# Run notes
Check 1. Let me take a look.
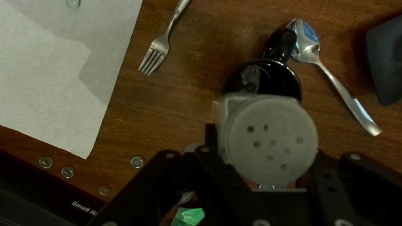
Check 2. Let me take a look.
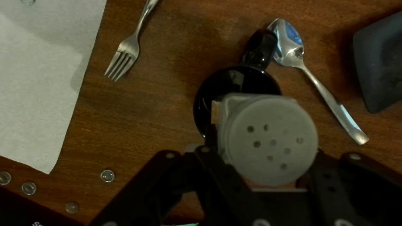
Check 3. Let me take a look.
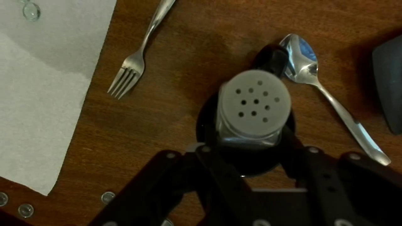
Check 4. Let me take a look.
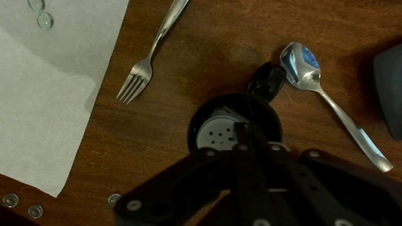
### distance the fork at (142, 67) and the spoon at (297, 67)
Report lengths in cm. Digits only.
17.8

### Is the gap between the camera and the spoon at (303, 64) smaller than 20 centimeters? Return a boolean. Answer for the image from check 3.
false

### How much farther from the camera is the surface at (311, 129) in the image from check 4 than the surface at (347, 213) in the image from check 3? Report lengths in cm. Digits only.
21.3

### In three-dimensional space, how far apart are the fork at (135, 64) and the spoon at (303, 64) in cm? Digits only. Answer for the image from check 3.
18.9

